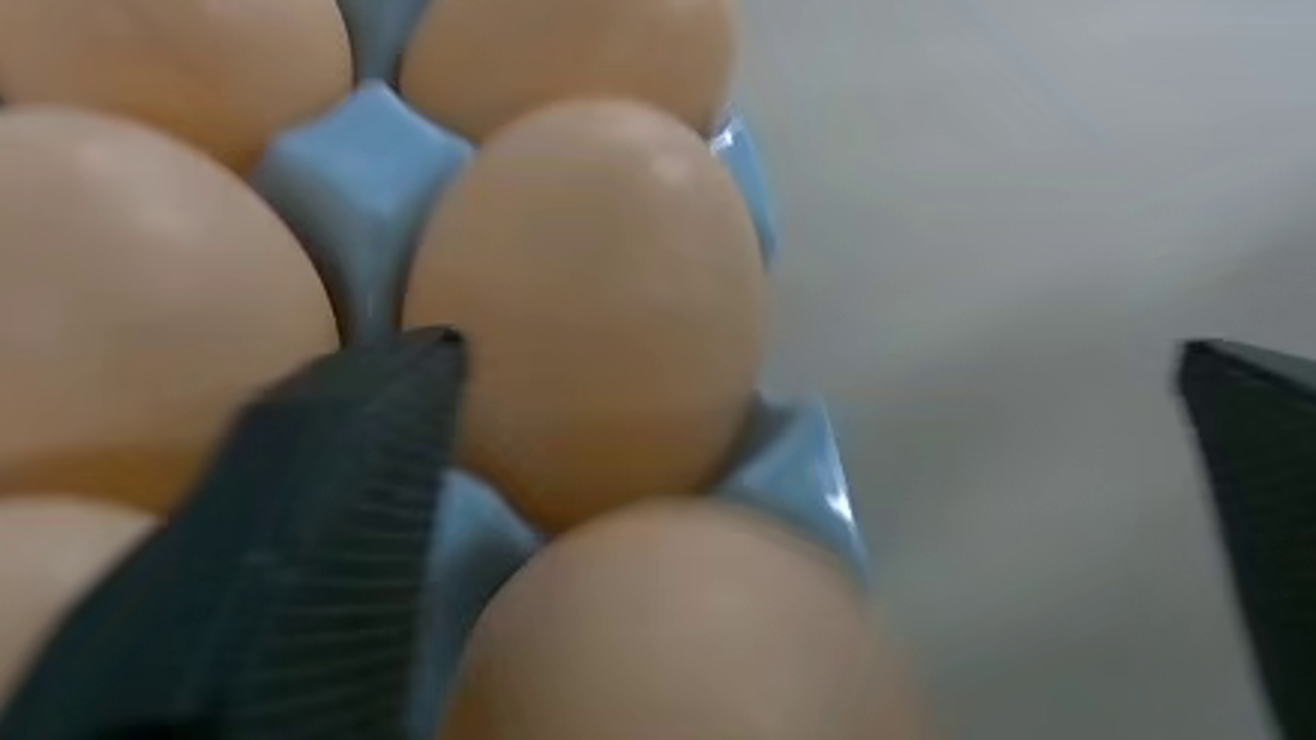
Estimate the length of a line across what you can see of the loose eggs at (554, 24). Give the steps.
True size ≈ 4.0 cm
Endpoints: (416, 30), (733, 17)
Size in pixels = √((733 - 416)² + (30 - 17)²) = 317 px
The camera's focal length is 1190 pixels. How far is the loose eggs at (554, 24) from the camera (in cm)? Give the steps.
Depth = focal length · true size / size in pixels = 1190 · 4.0 / 317 = 15.0 cm
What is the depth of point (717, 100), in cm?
15.4
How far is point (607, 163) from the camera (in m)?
0.116
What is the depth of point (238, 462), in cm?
7.3
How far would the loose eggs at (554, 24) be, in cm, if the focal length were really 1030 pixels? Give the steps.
Depth = focal length · true size / size in pixels = 1030 · 4.0 / 317 = 13.0 cm
